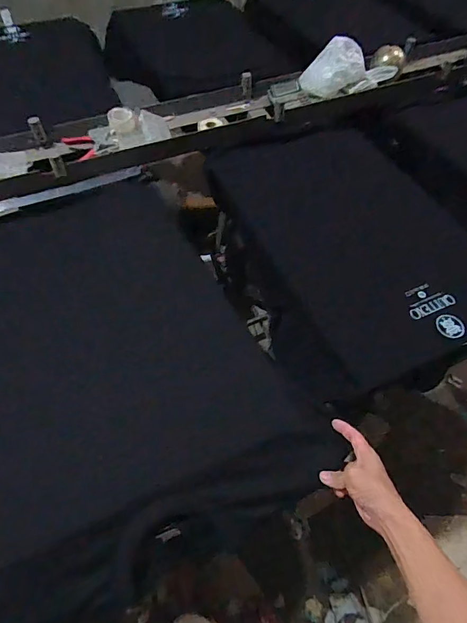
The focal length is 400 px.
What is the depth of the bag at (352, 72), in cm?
106.3
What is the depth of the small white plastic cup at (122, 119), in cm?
96.8
